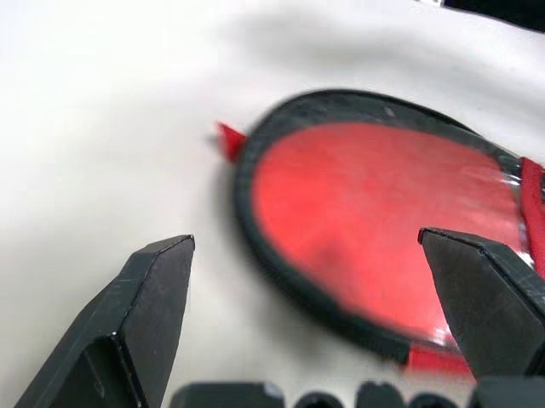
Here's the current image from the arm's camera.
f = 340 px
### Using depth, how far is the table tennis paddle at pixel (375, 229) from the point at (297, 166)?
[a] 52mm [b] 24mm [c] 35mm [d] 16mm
[a]

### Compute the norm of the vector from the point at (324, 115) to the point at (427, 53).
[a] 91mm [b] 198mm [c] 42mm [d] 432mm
[b]

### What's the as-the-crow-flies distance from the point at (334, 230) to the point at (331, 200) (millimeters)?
20mm

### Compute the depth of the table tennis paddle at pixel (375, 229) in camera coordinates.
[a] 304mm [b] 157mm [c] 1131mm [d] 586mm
[b]

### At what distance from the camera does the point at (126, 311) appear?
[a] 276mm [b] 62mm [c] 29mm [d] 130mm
[b]

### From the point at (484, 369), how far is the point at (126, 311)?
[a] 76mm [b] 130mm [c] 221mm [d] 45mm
[a]

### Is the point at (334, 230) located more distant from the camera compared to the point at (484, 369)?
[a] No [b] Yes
[b]

